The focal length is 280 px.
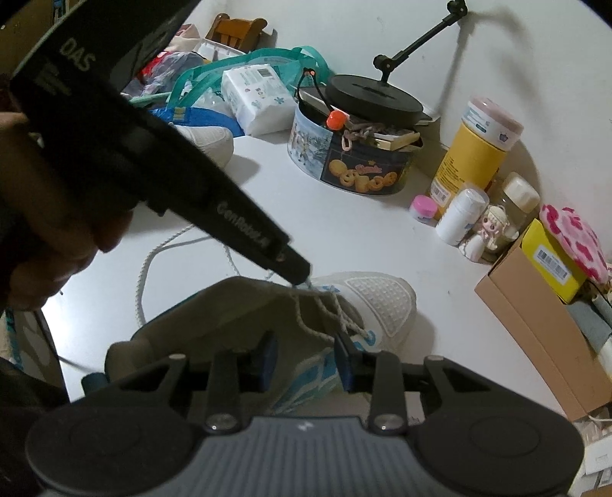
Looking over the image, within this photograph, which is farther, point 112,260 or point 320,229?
point 320,229

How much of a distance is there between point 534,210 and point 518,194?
0.214ft

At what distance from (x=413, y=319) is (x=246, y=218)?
7.95 inches

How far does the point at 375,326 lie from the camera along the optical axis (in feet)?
0.699

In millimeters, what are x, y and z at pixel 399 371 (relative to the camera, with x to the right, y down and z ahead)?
(29, 31, 80)

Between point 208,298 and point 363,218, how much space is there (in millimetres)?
279

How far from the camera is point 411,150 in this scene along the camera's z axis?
395 mm

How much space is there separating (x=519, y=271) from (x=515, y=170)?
0.713 ft

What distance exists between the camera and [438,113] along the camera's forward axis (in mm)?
449

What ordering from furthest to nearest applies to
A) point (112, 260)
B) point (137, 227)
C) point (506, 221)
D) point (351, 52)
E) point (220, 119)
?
point (351, 52) > point (220, 119) > point (506, 221) > point (137, 227) > point (112, 260)

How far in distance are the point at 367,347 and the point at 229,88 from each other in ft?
1.709

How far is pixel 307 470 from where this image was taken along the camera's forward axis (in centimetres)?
4.0

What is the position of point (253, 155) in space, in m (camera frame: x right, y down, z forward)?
(-0.086, -0.192, 0.444)

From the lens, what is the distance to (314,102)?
383mm

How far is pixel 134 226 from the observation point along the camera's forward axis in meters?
0.304

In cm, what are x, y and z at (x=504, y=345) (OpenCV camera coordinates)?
(26.7, 10.2, 30.5)

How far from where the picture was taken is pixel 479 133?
1.021 feet

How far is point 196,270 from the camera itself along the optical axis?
0.287 meters

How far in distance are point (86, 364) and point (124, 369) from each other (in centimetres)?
14.9

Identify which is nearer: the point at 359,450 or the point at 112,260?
the point at 359,450

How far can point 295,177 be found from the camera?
425 millimetres

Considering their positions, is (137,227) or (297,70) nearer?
(137,227)

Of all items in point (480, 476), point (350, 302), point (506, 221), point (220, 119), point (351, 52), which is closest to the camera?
point (480, 476)
